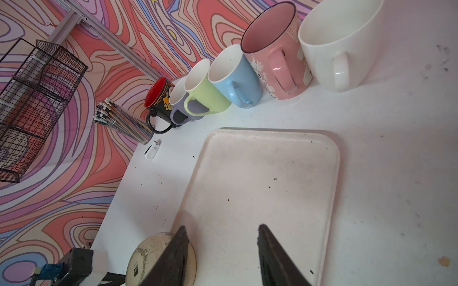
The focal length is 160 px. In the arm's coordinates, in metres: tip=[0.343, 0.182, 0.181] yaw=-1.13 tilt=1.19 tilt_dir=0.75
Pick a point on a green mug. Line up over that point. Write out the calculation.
Green mug: pixel (202, 91)
Going straight down, the gripper lands at: (297, 248)
Error right in the picture ≈ -0.097 m
Error up in the picture ≈ 0.272 m
Picture right, in the arm's axes = (cos(yaw), sin(yaw)) = (cos(-1.13), sin(-1.13)) = (0.427, -0.904)
Picture up, in the arm's axes = (-sin(yaw), cos(yaw)) = (0.904, 0.427)
Move = error right × picture right + error up × picture up = -0.097 × (0.427, -0.904) + 0.272 × (0.904, 0.427) = (0.204, 0.204) m
Target = tip + move = (0.343, 0.182) + (0.204, 0.204) = (0.547, 0.386) m
Distance to move = √(0.204² + 0.204²) = 0.288 m
Lined up to begin with (within 0.02 m)? 0.288 ≥ 0.02, so no
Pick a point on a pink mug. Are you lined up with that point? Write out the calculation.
Pink mug: pixel (271, 45)
Going straight down, the gripper lands at: (297, 248)
Error right in the picture ≈ 0.059 m (measured parallel to the ground, though from here the point appears left of the landing spot)
Error up in the picture ≈ 0.208 m
Picture right, in the arm's axes = (cos(yaw), sin(yaw)) = (cos(-1.13), sin(-1.13)) = (0.427, -0.904)
Picture up, in the arm's axes = (-sin(yaw), cos(yaw)) = (0.904, 0.427)
Move = error right × picture right + error up × picture up = 0.059 × (0.427, -0.904) + 0.208 × (0.904, 0.427) = (0.213, 0.035) m
Target = tip + move = (0.343, 0.182) + (0.213, 0.035) = (0.556, 0.217) m
Distance to move = √(0.213² + 0.035²) = 0.216 m
Lined up (within 0.02 m)? 0.216 ≥ 0.02, so no
